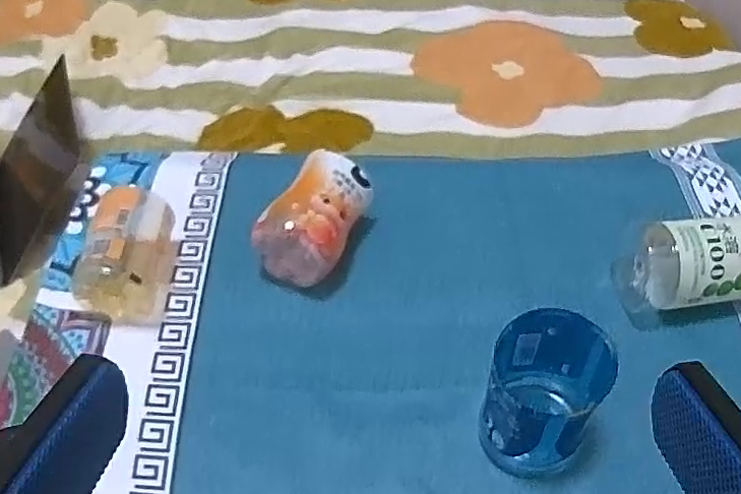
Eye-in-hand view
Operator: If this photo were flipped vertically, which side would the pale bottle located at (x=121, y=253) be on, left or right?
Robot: left
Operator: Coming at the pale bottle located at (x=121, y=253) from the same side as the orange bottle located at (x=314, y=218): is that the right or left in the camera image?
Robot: right
